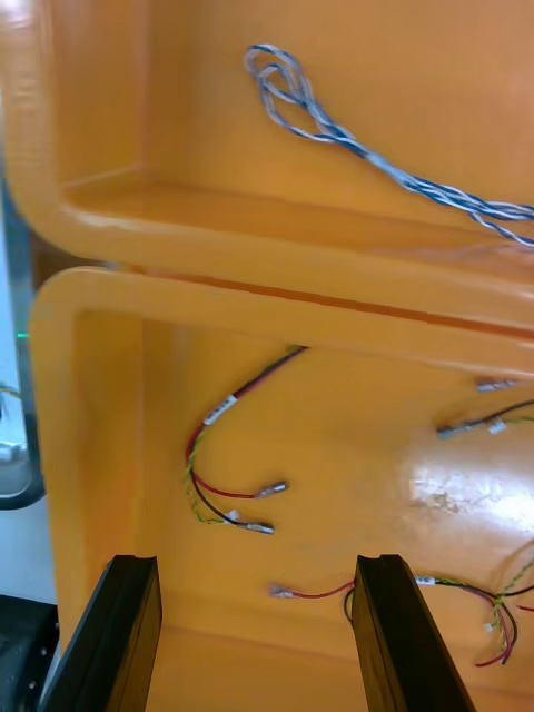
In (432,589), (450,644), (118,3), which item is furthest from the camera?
(450,644)

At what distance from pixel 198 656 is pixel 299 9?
15.10 inches

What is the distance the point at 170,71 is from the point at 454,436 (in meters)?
0.21

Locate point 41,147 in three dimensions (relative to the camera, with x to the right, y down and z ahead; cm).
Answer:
(-6.3, -6.1, 12.7)

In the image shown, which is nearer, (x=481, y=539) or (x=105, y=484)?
(x=105, y=484)

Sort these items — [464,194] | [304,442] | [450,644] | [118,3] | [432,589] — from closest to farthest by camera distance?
[118,3], [464,194], [304,442], [432,589], [450,644]

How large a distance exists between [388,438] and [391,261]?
0.416ft

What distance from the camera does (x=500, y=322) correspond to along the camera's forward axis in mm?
138

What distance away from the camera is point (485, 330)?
0.456ft

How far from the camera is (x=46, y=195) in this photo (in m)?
0.13

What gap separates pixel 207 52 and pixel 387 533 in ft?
0.86

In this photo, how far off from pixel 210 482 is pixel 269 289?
0.15 metres

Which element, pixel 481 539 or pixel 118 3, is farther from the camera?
pixel 481 539

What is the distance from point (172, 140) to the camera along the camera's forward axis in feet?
0.59

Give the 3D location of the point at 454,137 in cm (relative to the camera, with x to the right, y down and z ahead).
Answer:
(7.7, -8.6, 17.1)

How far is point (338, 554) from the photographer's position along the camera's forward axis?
0.27 meters

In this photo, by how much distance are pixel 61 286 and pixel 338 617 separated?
0.927 ft

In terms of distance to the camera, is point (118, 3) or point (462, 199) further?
point (462, 199)

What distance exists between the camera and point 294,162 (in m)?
0.18

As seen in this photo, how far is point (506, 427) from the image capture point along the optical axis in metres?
0.22

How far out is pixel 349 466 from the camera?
0.801 feet

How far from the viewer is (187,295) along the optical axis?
0.467 ft

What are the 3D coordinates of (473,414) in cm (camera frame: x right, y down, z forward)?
(11.0, 3.0, 22.3)
